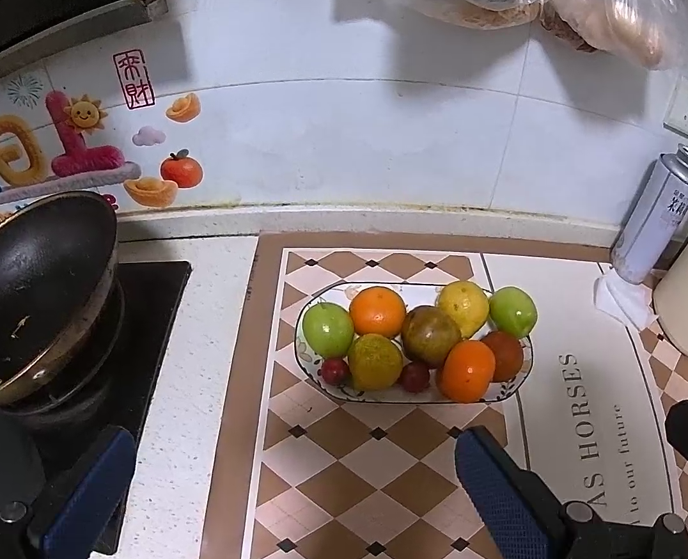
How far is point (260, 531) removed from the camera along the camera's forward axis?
0.31m

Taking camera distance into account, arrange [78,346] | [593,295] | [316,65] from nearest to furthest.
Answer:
[78,346] → [316,65] → [593,295]

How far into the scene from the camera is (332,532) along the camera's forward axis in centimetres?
31.1

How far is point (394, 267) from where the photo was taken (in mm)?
538

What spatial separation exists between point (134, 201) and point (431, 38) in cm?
47.6

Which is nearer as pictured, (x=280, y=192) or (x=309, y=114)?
(x=309, y=114)

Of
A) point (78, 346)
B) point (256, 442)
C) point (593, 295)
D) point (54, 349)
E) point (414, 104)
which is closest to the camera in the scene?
point (54, 349)

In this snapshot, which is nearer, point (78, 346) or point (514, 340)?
point (78, 346)

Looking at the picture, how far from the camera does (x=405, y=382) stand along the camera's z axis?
1.290 ft

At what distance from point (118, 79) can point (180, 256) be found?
27.8 centimetres

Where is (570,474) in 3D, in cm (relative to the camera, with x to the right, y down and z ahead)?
(26.1, 20.5, 34.5)

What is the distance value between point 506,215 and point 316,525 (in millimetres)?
493

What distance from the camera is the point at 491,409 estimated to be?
400 millimetres

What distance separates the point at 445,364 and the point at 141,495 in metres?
0.34

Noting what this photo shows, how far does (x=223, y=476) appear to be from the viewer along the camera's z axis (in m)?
0.34

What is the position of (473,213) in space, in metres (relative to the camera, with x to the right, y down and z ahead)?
(0.194, -0.099, 0.558)

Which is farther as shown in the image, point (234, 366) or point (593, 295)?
point (593, 295)

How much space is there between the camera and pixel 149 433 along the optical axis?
1.203ft

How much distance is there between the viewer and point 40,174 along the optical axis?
1.543 ft

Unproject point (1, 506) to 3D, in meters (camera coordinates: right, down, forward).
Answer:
(-0.398, 0.263, 0.268)

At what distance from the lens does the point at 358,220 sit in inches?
22.34

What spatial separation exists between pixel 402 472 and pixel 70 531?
1.141ft

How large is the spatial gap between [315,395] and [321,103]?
34.0cm
